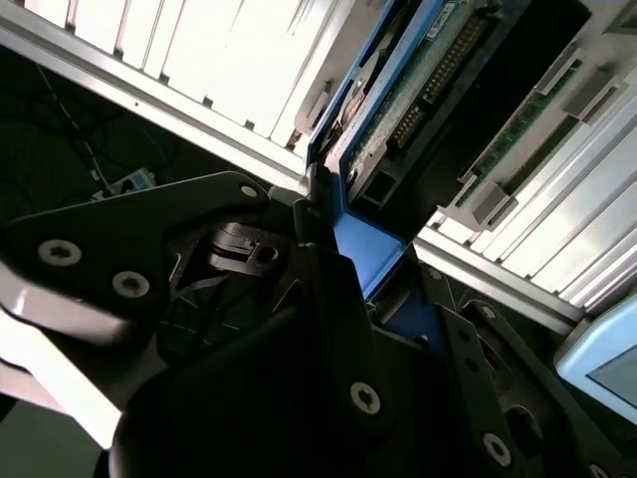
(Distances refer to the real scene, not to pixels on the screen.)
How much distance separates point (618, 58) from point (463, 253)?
19.9cm

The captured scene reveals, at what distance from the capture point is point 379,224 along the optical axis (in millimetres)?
129

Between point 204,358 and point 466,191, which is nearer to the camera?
point 204,358

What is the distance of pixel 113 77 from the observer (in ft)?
1.081

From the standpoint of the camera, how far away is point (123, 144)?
47.91 inches

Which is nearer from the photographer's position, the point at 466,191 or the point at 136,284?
the point at 136,284

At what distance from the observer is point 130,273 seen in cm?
7.1

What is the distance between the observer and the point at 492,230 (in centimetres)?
35.0

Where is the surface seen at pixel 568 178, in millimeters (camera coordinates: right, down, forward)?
(227, -53, 351)

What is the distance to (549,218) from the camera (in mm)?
372

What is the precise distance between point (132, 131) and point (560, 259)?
3.910ft

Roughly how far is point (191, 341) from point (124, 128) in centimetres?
84.0

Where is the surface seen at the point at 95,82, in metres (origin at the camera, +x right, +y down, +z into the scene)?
(-0.187, -0.131, 0.329)

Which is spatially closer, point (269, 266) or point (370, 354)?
point (370, 354)

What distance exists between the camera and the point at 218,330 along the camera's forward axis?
1.548m

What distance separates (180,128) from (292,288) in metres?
0.296

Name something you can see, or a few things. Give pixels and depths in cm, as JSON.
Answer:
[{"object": "blue carrier", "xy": [362, 240], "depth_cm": 12.8}]

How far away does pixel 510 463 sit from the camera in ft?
0.228
